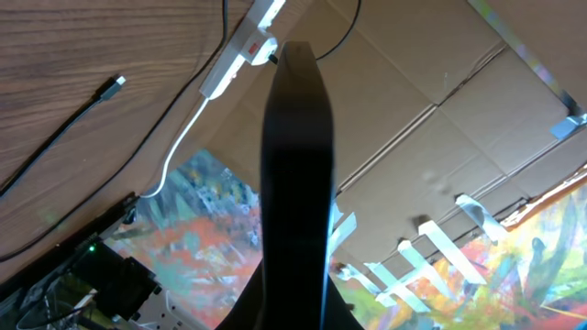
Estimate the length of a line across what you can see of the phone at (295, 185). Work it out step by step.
Actual size ≈ 1.2 cm
Edges: (261, 185), (333, 187)
Size in the image = √((333 - 261)² + (187 - 185)²) = 72 px
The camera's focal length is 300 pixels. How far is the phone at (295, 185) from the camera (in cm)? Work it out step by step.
Distance = focal length · actual size / size in the image = 300 · 1.2 / 72 = 5.0 cm
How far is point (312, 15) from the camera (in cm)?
79.9
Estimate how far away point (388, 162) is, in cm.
92.0
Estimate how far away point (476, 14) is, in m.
0.723
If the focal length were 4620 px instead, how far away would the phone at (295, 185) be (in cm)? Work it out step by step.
Distance = focal length · actual size / size in the image = 4620 · 1.2 / 72 = 77.0 cm
